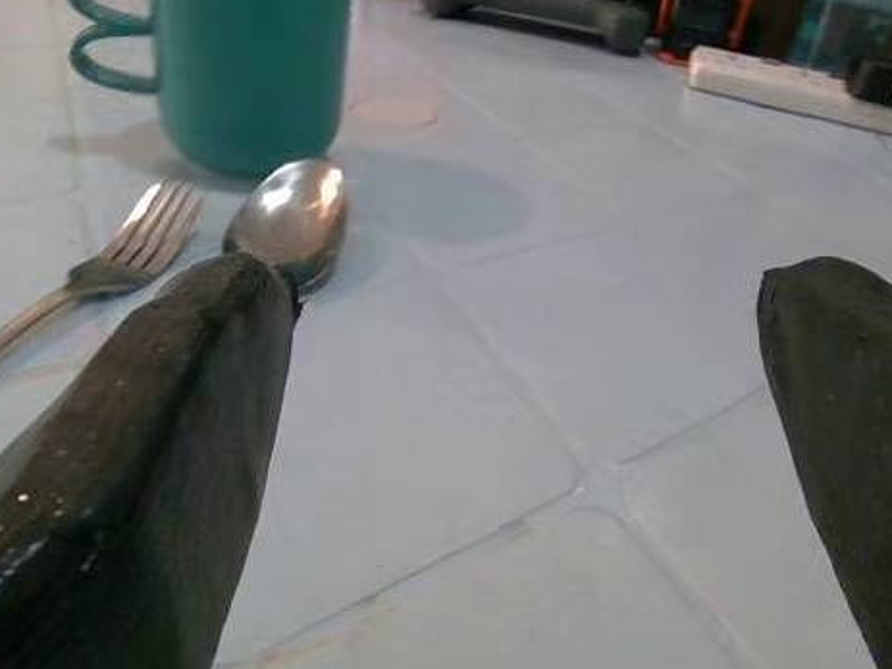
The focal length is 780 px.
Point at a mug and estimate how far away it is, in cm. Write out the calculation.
Location: (249, 41)
Edge pixels: (78, 35), (345, 59)
Span in the image = √((345 − 78)² + (59 − 35)²) = 268 px
Physical span ≈ 10.3 cm
Distance from the camera = focal length × physical span / span in the image = 780 × 10.3 / 268 = 30.0 cm
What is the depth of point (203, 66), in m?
0.293
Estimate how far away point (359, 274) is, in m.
0.274
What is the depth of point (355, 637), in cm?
15.3
